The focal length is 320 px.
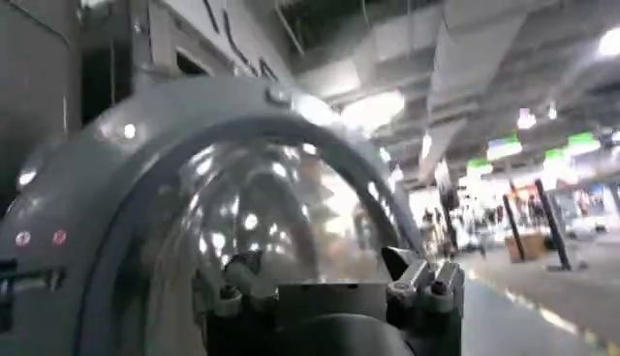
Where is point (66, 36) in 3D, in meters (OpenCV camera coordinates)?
(-0.264, -0.158, 0.343)

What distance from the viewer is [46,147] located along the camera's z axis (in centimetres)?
29.8

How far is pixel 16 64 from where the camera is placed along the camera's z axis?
0.287 m

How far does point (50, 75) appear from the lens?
12.41 inches

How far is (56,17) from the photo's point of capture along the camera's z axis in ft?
1.113

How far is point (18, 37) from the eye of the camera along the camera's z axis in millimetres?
294

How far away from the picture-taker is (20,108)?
11.12 inches

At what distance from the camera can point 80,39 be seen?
371 mm

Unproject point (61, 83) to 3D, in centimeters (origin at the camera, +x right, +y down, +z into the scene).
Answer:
(-25.7, -10.1, 32.6)

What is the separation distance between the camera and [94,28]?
398 mm

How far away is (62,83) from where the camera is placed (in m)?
0.328
